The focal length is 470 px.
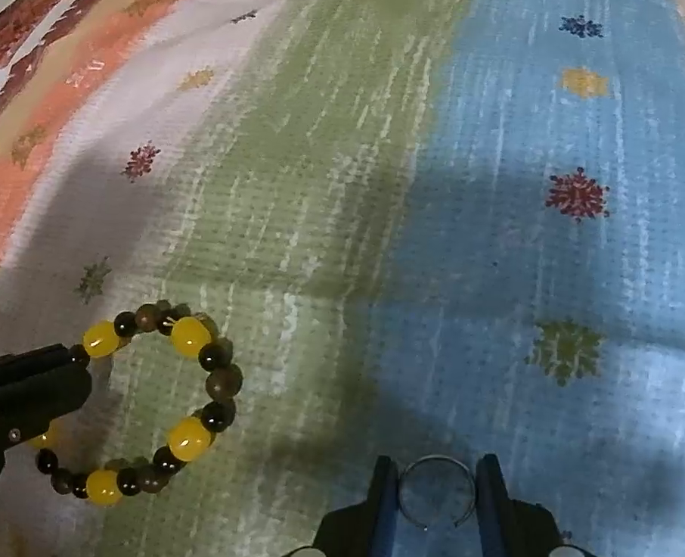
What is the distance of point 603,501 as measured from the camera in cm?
10.1

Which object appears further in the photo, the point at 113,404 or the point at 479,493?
the point at 113,404

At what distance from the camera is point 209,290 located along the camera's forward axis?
0.165m

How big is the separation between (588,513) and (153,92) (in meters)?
0.283

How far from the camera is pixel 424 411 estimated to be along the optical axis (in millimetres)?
126

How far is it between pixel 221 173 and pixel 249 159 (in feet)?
0.043

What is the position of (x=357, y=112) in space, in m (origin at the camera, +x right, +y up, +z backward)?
(0.004, 0.070, -0.187)

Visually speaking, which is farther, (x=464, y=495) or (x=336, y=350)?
(x=336, y=350)

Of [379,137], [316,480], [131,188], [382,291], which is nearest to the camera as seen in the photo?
[316,480]

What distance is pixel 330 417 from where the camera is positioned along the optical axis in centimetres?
13.3

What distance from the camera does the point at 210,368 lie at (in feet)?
0.480

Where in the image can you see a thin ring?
[439, 495]

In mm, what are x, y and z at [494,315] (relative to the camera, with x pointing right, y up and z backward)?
(45, -11, -133)

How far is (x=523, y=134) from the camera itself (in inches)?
6.37

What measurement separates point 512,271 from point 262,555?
117 millimetres

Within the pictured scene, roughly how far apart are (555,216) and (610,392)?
0.061 metres

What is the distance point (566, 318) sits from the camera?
12.7cm

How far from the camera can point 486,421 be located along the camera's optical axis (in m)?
0.121
